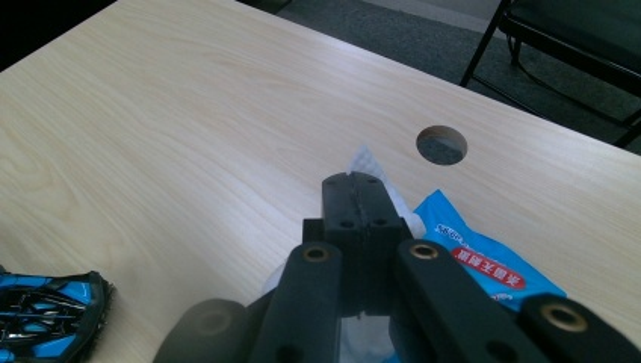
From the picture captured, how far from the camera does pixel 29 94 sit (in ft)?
1.386

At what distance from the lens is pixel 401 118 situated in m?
0.348

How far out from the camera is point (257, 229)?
0.974 ft

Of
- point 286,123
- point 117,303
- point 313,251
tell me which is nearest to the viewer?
point 313,251

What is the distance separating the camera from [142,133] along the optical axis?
1.213 ft

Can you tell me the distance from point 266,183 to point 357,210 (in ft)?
0.775

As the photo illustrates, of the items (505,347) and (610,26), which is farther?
(610,26)

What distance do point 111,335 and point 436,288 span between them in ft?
0.961

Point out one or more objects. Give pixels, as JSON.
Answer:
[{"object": "white wet wipe", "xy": [366, 162]}]

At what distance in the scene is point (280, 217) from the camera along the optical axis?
0.987ft

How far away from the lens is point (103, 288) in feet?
0.832

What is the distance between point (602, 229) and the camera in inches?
10.61

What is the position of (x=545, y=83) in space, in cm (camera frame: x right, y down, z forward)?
(82.7, -35.6, 119.8)

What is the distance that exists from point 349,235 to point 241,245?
0.738 feet

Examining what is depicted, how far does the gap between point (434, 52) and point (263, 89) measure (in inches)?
46.79

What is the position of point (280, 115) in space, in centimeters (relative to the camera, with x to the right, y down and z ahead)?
(-4.4, -7.2, 36.5)

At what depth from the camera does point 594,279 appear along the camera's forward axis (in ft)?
0.821

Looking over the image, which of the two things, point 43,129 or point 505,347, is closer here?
point 505,347
